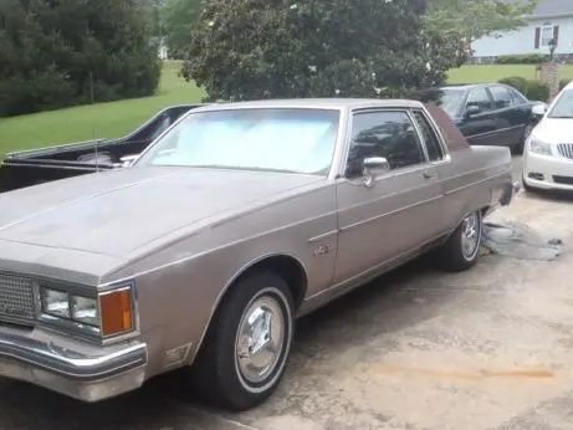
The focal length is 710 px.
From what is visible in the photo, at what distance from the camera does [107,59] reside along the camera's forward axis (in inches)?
1123

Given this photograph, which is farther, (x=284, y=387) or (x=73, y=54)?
(x=73, y=54)

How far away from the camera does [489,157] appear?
21.4ft

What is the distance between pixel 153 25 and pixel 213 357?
31.9 meters

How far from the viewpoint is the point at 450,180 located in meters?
5.72

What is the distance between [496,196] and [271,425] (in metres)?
3.89

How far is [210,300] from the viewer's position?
3386 millimetres

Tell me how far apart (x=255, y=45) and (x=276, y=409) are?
8.79 m

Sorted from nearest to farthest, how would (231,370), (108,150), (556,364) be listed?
(231,370)
(556,364)
(108,150)

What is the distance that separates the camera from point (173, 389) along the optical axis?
402 centimetres

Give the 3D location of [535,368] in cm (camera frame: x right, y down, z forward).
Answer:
(147, 91, 427)

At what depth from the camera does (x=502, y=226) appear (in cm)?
801

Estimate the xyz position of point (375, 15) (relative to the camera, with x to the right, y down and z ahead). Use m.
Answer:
(1.42, -3.17, 11.53)

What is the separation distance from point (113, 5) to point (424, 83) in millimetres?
18985

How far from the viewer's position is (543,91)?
2220 cm

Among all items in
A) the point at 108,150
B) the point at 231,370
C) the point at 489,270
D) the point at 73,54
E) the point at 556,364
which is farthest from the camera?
the point at 73,54

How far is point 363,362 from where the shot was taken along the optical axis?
14.5 feet

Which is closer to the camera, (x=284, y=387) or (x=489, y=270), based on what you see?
(x=284, y=387)

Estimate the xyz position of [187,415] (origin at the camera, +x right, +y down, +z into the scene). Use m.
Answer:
(-0.53, 1.06, 3.73)

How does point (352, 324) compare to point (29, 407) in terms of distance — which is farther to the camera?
point (352, 324)

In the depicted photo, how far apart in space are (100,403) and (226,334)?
36.4 inches

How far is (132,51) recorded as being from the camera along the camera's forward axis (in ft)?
95.8

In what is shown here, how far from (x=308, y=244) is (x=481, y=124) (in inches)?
331
